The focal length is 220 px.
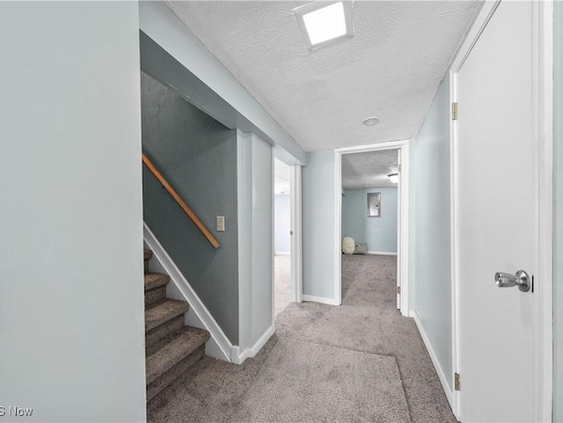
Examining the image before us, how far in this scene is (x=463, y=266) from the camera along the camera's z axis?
113 centimetres

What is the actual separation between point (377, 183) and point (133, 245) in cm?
625

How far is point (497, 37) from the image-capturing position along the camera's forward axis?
820mm

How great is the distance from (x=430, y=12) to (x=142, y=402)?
6.25ft

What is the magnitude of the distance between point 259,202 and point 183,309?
110 centimetres

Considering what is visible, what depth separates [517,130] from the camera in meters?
0.72

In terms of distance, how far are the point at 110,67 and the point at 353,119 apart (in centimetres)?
181

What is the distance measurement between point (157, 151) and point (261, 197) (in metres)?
1.09

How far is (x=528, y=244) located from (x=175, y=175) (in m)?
2.27

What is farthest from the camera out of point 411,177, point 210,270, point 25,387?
point 411,177

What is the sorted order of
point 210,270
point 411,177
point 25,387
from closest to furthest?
1. point 25,387
2. point 210,270
3. point 411,177

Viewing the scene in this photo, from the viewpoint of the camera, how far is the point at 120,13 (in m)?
0.71

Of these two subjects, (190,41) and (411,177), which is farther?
(411,177)

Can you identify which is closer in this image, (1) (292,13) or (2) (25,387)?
(2) (25,387)

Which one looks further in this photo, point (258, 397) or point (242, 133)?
point (242, 133)

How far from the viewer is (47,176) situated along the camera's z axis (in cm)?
56

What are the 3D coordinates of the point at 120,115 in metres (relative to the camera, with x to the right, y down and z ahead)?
(-0.50, -0.30, 0.72)

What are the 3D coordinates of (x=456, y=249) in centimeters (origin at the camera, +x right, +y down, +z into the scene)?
(100, 21, 120)

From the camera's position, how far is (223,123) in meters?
1.70

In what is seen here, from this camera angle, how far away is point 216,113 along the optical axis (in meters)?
1.52

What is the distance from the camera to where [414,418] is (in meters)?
1.23

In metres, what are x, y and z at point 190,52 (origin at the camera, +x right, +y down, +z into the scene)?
(-0.44, -0.78, 1.11)

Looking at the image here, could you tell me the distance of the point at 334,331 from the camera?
2209 millimetres
